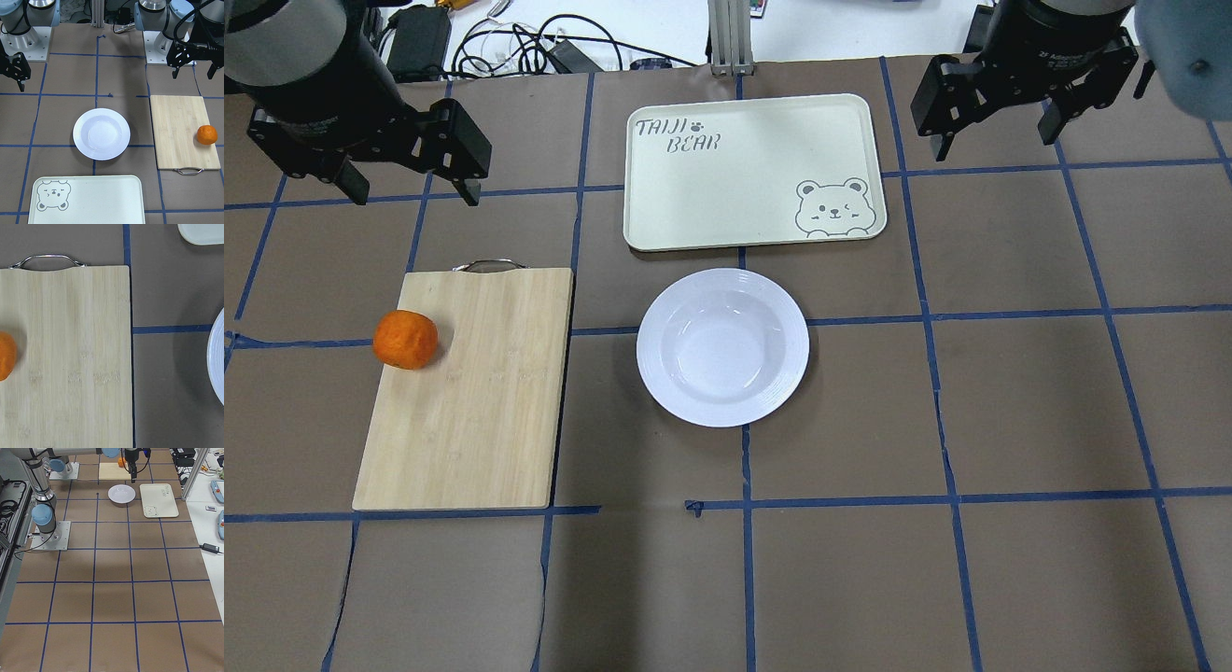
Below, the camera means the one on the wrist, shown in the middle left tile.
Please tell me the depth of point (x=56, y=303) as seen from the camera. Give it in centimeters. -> 50.5 centimeters
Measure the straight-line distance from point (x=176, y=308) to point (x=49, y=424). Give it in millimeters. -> 256 millimeters
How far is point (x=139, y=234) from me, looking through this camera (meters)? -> 0.508 meters
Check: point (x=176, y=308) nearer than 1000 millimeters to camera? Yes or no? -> yes
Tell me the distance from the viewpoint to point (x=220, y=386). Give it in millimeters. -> 485 millimeters
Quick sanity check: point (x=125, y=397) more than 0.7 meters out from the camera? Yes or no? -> no
